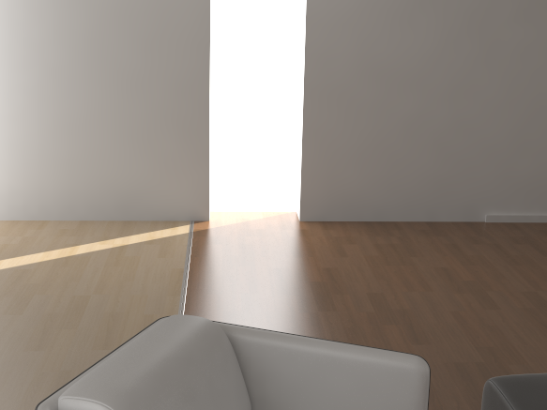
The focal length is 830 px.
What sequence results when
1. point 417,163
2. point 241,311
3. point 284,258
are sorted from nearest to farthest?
point 241,311 < point 284,258 < point 417,163

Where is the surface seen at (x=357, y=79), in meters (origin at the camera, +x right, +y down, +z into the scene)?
(0.63, -0.95, 6.26)

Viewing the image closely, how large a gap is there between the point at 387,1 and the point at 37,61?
2.59 meters

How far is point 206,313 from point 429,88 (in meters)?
2.74

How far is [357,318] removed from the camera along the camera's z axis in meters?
4.58

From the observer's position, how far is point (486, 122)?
6408 mm

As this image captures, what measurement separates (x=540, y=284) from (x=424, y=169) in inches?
63.2

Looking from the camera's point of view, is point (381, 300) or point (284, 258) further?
point (284, 258)

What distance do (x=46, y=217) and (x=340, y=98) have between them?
7.84 feet

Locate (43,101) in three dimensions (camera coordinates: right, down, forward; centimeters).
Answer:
(-167, -75, 617)

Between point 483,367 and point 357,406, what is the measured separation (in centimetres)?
158

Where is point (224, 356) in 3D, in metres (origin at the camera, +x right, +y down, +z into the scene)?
(-0.15, 0.47, 2.64)

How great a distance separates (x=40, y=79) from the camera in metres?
6.13

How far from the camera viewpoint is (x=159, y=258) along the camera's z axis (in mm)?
5551

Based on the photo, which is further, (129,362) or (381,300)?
(381,300)

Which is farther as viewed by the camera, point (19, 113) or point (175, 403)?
point (19, 113)

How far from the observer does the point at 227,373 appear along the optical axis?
103 inches

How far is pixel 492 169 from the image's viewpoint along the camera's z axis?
650cm

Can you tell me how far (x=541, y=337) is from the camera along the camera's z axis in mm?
4359

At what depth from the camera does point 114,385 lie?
2.24 metres

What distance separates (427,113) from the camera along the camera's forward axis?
636 centimetres

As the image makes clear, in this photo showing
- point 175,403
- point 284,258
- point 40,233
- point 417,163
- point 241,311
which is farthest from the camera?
point 417,163

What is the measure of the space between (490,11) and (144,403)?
16.0ft
